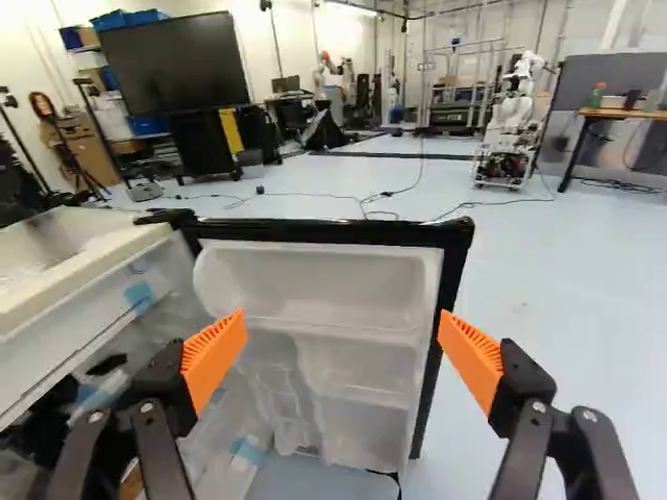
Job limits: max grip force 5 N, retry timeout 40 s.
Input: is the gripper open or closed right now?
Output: The gripper is open, with its two fingers wide apart.
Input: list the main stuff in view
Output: Fridge door, orange gripper fingers, large dark screen, white robot, cables, table, tripod
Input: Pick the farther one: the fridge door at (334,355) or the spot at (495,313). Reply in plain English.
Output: Between the fridge door at (334,355) and the spot at (495,313), the one lying at greater depth is the spot at (495,313).
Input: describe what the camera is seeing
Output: A gripper with two orange fingertips faces the shelved inside of an open fridge door, with a cluttered robotics lab behind it.
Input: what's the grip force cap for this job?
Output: The max grip force is 5 N.
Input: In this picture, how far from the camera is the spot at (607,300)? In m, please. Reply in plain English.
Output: The z-distance from the camera to the spot at (607,300) is 1.26 m.
